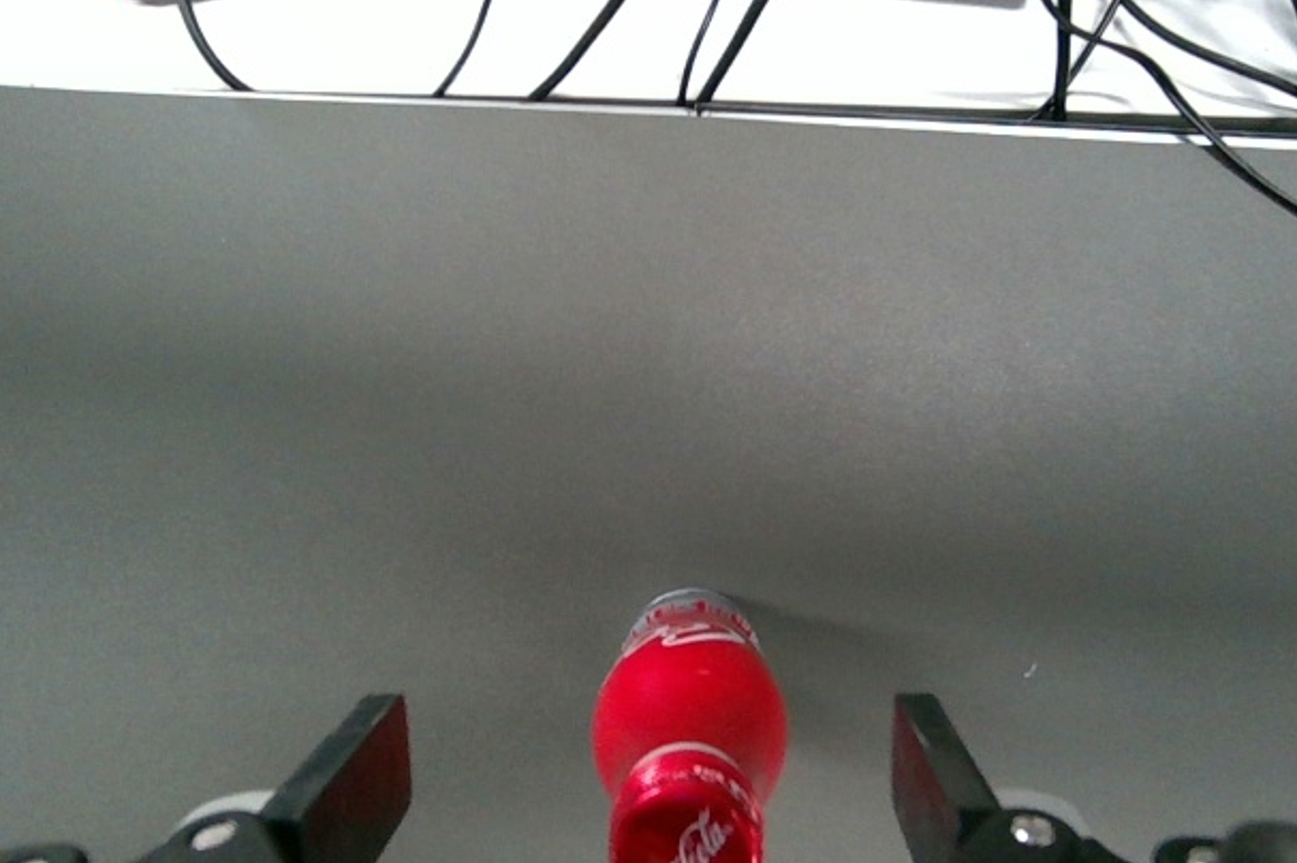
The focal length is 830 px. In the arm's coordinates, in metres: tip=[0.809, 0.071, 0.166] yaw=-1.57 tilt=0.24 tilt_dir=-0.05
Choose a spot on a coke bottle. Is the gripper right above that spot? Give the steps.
Coke bottle: at (691, 725)
Going straight down, the gripper lands at: (655, 656)
Error right in the image ≈ 0.009 m
Error up in the image ≈ -0.012 m
Image right, in the arm's axes = (cos(yaw), sin(yaw)) = (cos(-1.57), sin(-1.57)) = (0.001, -1.000)
Image up, in the arm's axes = (-sin(yaw), cos(yaw)) = (1.000, 0.001)
Move = error right × image right + error up × image up = 0.009 × (0.001, -1.000) + (-0.012) × (1.000, 0.001) = (-0.012, -0.009) m
New position = tip + move = (0.809, 0.071) + (-0.012, -0.009) = (0.797, 0.062) m
Distance to move = √((-0.012)² + (-0.009)²) = 0.015 m
Lined up (within 0.02 m)? 0.015 < 0.02, so yes
